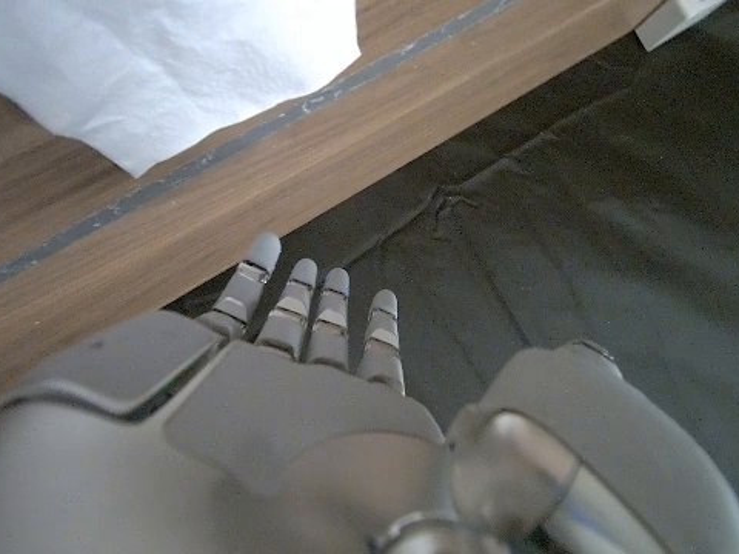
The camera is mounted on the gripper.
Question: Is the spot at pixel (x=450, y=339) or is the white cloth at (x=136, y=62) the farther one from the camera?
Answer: the spot at pixel (x=450, y=339)

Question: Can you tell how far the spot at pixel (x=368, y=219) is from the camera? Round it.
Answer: 50 centimeters

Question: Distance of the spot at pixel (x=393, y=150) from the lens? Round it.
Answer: 42 centimeters

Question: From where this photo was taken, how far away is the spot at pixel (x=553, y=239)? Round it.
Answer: 54 centimeters

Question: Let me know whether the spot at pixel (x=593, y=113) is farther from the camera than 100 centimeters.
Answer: no

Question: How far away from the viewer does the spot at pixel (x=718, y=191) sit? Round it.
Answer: 58 centimeters

